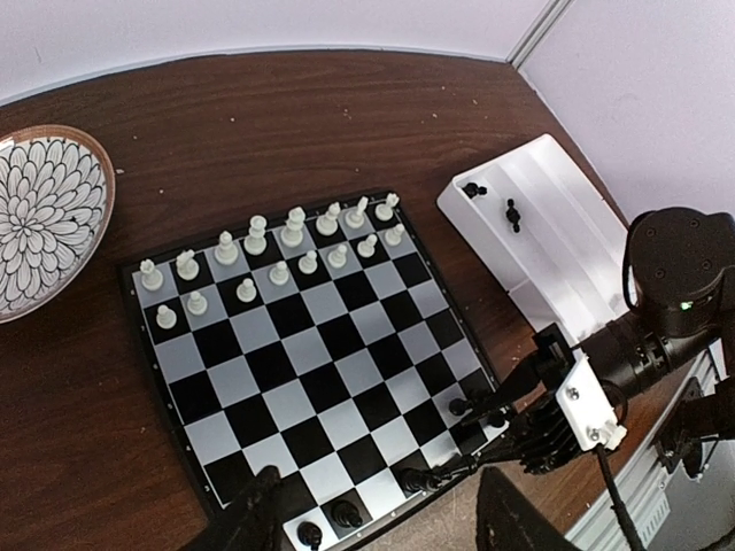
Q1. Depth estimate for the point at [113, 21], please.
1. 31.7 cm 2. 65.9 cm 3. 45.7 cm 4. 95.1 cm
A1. 1

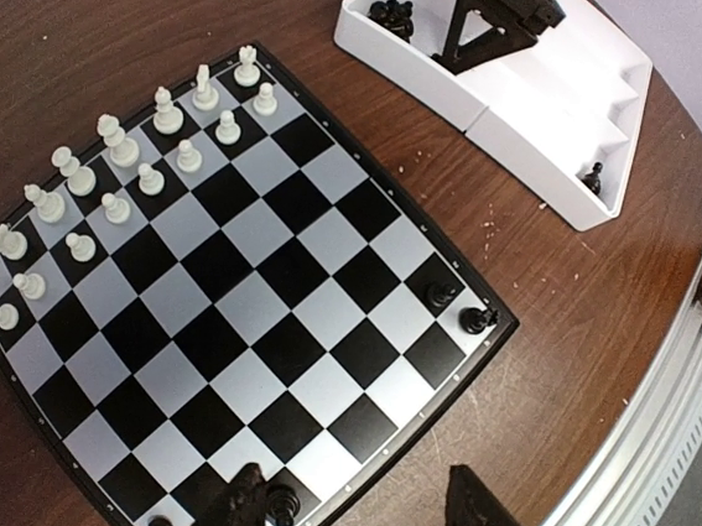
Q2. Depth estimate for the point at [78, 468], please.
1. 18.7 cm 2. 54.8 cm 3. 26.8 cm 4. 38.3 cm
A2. 1

